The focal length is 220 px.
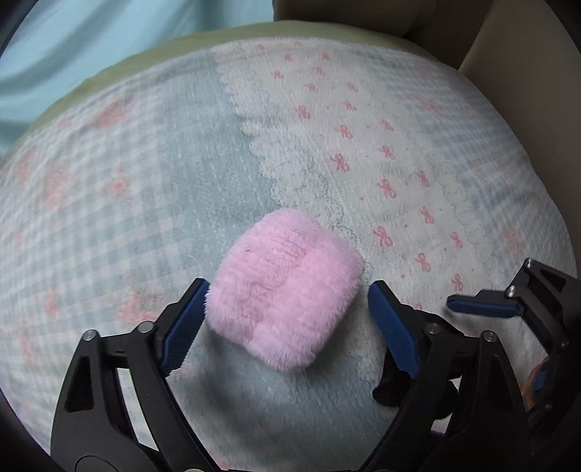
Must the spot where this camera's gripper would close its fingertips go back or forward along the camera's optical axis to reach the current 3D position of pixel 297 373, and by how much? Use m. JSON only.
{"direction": "back", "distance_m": 0.026}

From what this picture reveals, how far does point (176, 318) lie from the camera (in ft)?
0.24

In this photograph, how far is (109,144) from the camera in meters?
0.14

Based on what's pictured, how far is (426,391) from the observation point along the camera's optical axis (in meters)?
0.04

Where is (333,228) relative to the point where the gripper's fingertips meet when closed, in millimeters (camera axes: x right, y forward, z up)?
(27, 8, 31)

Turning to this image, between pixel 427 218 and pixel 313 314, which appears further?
pixel 427 218

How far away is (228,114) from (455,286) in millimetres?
227

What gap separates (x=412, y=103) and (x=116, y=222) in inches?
12.26

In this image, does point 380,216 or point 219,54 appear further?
point 219,54

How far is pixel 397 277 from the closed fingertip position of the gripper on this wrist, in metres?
0.07

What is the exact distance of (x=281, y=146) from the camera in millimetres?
157

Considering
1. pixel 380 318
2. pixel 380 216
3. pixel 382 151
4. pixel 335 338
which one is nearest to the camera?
pixel 380 318

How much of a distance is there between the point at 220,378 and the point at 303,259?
8.9cm

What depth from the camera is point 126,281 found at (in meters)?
0.11

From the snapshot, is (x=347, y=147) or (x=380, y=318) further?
(x=347, y=147)

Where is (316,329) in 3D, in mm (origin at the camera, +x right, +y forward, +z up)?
(9, 71, -37)

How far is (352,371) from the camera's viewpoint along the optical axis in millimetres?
108

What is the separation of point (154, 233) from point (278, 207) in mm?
81

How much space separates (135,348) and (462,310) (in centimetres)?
17.9

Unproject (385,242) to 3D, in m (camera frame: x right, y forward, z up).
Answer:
(0.063, 0.140, -0.013)

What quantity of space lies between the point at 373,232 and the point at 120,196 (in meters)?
0.18

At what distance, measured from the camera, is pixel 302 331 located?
70 mm

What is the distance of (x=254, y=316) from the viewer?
7.3 cm

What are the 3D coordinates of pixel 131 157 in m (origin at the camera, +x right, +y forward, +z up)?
(-0.124, 0.138, 0.051)

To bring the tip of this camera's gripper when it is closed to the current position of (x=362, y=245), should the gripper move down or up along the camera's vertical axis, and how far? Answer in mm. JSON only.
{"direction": "up", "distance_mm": 21}

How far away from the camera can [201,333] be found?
0.11 metres

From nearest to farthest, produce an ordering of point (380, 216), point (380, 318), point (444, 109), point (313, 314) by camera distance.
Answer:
point (313, 314) < point (380, 318) < point (380, 216) < point (444, 109)
